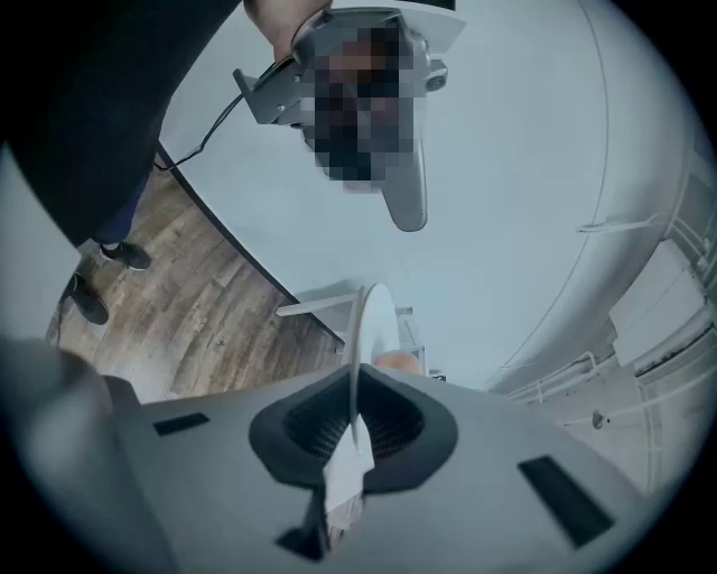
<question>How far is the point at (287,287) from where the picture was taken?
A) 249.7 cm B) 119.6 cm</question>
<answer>B</answer>
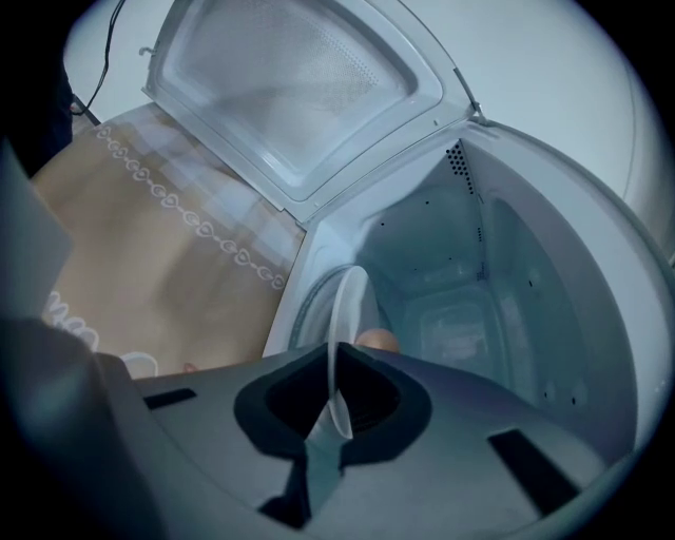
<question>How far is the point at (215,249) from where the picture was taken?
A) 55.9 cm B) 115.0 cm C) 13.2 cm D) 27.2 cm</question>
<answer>C</answer>
